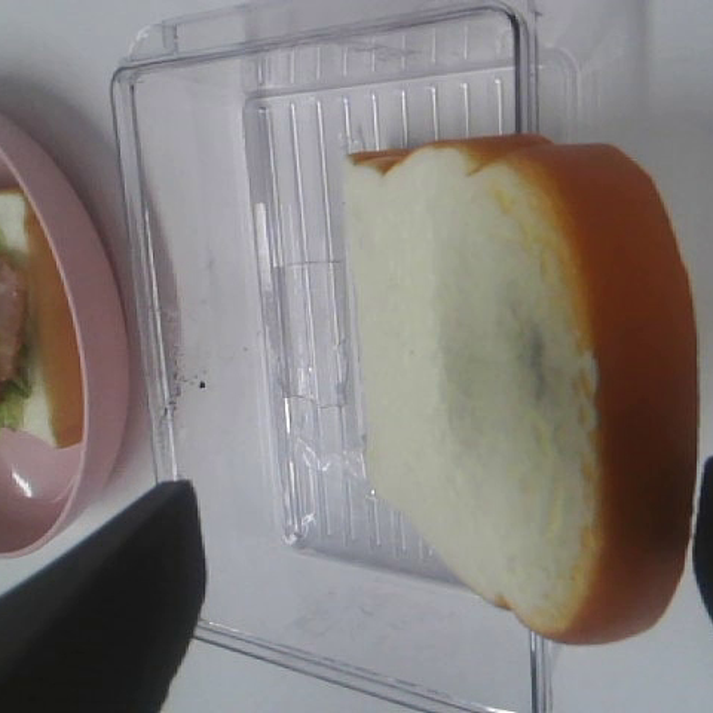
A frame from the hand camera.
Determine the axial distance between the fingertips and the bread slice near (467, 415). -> About 2.2 in.
